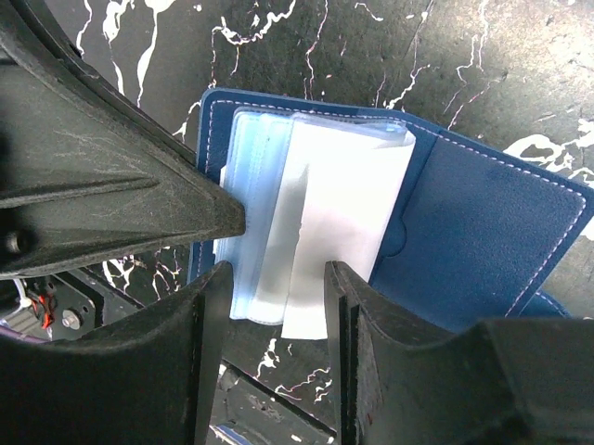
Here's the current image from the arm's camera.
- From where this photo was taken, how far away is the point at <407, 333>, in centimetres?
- 7.2 cm or so.
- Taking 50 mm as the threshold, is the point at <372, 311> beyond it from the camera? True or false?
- True
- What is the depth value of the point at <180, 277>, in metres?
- Maybe 0.250 m.
